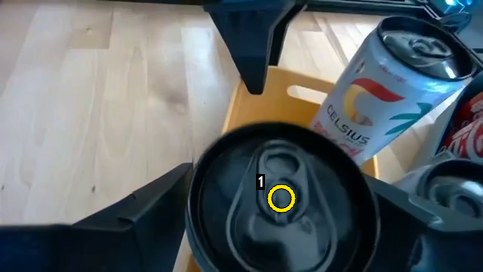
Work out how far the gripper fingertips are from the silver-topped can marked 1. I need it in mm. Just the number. 27
